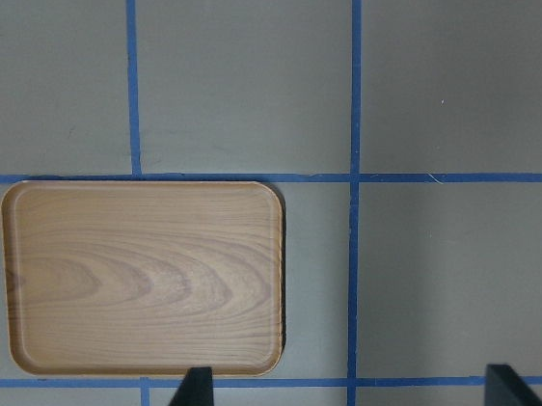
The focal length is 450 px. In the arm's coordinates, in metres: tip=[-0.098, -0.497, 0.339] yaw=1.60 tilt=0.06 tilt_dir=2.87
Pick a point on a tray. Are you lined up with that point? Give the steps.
Tray: at (152, 278)
Going straight down, the gripper lands at: (319, 250)
Offset right in the picture ≈ -0.190 m
Offset up in the picture ≈ -0.028 m
Picture right, in the arm's axes = (cos(yaw), sin(yaw)) = (cos(1.60), sin(1.60)) = (-0.029, 1.000)
Picture up, in the arm's axes = (-sin(yaw), cos(yaw)) = (-1.000, -0.029)
Move = offset right * picture right + offset up * picture up = -0.190 * (-0.029, 1.000) + (-0.028) * (-1.000, -0.029) = (0.034, -0.189) m
Goal = tip + move = (-0.098, -0.497) + (0.034, -0.189) = (-0.064, -0.686) m
Distance to move = sqrt(0.034^2 + (-0.189)^2) = 0.192 m
Lined up (within 0.02 m)? 0.192 >= 0.02, so no
